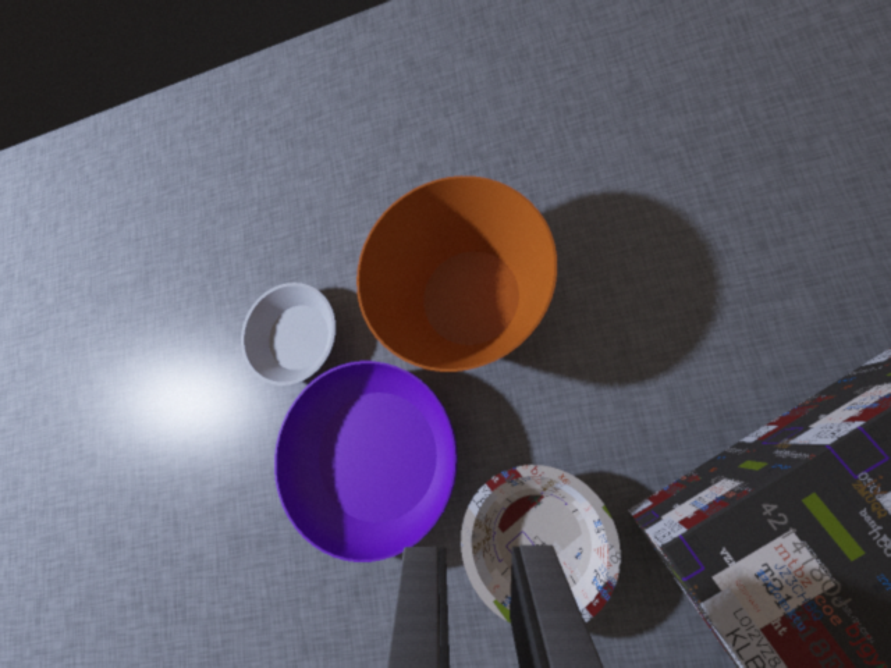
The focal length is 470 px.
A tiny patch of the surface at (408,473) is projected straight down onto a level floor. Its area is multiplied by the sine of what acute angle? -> 90°
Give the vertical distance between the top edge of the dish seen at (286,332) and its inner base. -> 1.1 centimetres
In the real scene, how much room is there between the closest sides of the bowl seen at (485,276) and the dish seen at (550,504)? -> 4.8 centimetres
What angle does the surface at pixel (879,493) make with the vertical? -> 90°
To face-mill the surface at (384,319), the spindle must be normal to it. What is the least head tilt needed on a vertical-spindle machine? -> 68°
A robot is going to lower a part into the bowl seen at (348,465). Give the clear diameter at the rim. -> 8.7 centimetres
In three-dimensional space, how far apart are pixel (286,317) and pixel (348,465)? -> 8.9 centimetres
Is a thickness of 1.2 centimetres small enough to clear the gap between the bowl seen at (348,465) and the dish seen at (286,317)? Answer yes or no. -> no
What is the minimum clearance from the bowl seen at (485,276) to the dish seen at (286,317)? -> 3.5 centimetres
